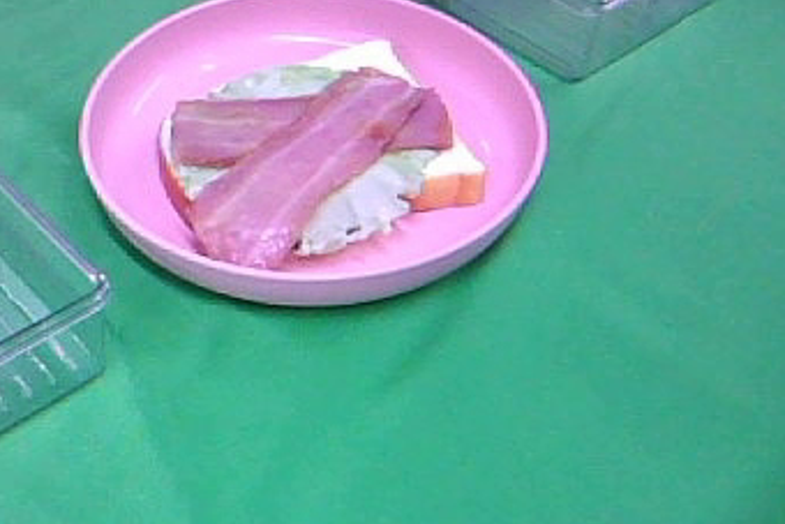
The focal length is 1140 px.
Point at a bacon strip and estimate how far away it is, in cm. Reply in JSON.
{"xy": [250, 213], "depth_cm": 48.6}
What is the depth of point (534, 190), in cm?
53.1
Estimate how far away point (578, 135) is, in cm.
55.7
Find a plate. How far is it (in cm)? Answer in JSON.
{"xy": [211, 45], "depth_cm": 57.8}
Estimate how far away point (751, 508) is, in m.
0.419
